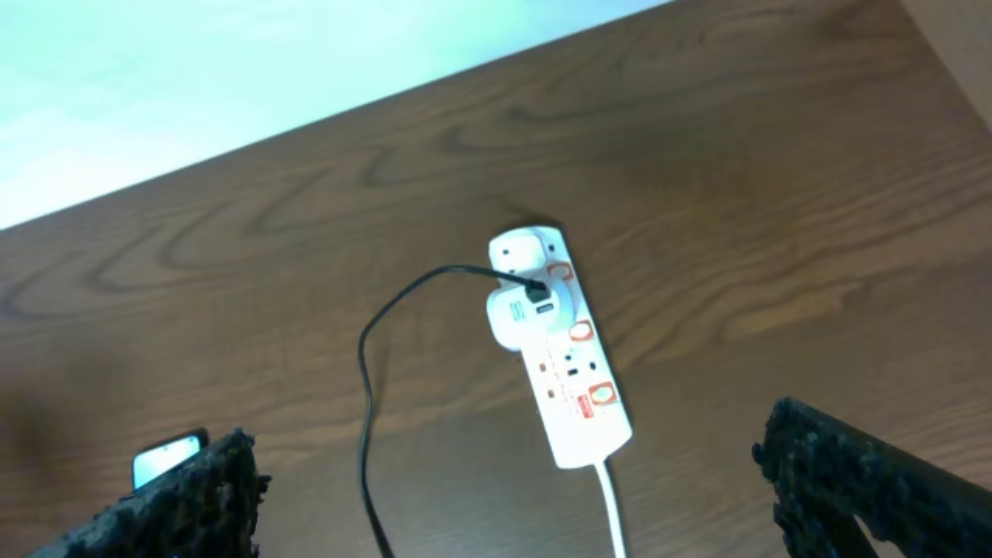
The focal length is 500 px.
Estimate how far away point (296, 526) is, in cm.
44.1
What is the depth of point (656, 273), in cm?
45.5
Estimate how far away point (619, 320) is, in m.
0.448
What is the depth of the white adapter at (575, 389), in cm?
41.1
